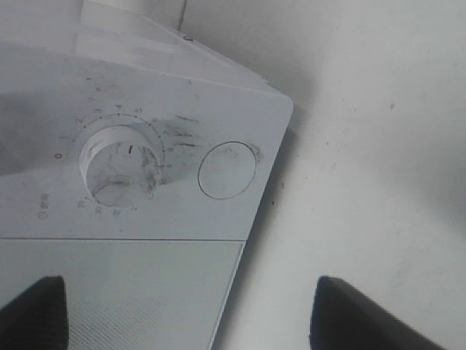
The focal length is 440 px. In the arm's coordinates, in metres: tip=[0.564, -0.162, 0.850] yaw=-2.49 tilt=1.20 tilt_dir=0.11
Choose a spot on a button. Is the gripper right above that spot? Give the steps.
Button: at (228, 169)
Going straight down, the gripper lands at: (460, 295)
Offset right in the picture ≈ -0.096 m
Offset up in the picture ≈ 0.062 m
Picture right, in the arm's axes = (cos(yaw), sin(yaw)) = (cos(-2.49), sin(-2.49)) = (-0.795, -0.606)
Picture up, in the arm's axes = (-sin(yaw), cos(yaw)) = (0.606, -0.795)
Move = offset right · picture right + offset up · picture up = -0.096 · (-0.795, -0.606) + 0.062 · (0.606, -0.795) = (0.114, 0.009) m
Goal = tip + move = (0.564, -0.162) + (0.114, 0.009) = (0.678, -0.153) m
Length of the move = √(0.114² + 0.009²) = 0.114 m
Lined up (within 0.02 m)? 0.114 ≥ 0.02, so no
